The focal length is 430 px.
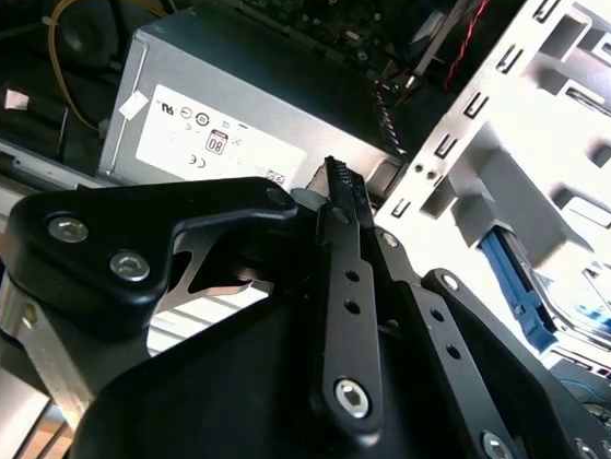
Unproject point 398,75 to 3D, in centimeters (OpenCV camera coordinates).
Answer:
(6.3, -10.4, 29.0)

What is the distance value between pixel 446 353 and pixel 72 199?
76 mm

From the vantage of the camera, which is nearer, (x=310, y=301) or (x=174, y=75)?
(x=310, y=301)

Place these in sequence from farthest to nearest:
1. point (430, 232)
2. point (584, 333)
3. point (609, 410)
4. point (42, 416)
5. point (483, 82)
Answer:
point (609, 410) > point (42, 416) > point (430, 232) > point (584, 333) > point (483, 82)

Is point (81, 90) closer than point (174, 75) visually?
No

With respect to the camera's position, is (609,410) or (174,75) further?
(609,410)

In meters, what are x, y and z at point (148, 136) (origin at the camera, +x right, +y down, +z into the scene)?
(-0.078, -0.046, 0.213)

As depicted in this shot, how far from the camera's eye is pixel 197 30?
226 millimetres

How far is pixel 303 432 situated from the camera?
0.064 m

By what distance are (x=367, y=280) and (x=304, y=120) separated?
12.8cm

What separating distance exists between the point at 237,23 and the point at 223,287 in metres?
0.235

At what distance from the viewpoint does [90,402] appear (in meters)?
0.062

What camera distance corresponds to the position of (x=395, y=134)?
241 millimetres

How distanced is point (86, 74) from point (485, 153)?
33.8 cm

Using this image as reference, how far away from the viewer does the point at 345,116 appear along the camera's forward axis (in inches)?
8.95

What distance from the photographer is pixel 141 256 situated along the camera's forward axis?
0.077m

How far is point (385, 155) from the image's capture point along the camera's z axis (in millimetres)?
213

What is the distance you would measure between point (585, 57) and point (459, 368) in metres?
0.342

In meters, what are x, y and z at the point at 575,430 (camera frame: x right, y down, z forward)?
(0.048, 0.035, 0.077)

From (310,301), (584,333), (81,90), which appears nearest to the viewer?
(310,301)

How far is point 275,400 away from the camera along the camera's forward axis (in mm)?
67

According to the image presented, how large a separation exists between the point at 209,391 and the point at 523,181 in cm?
32.0

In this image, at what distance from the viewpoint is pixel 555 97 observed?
13.41 inches
